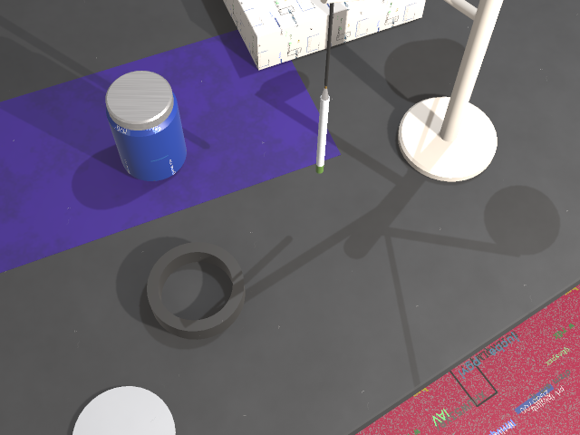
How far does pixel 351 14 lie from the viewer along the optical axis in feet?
3.097

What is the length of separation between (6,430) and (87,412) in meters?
0.078

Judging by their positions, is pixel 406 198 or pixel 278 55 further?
pixel 278 55

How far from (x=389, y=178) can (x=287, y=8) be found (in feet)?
0.780

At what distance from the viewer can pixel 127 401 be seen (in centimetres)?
76.3

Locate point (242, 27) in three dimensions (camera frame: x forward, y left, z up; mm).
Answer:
(967, 59, 234)

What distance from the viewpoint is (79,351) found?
79.1 centimetres

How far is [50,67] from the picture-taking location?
0.965 meters

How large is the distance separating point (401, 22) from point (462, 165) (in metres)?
0.228

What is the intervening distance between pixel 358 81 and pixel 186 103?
0.211 m

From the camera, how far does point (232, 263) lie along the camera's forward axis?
2.665 ft

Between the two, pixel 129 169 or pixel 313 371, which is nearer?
pixel 313 371

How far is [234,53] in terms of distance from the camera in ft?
3.206

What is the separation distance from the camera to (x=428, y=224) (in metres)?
0.863

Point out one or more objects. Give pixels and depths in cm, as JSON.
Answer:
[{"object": "pen", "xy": [322, 130], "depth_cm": 72.2}]

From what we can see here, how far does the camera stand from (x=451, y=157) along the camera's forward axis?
35.00 inches

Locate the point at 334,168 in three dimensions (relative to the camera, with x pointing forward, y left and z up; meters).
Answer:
(0.897, -0.051, 0.057)
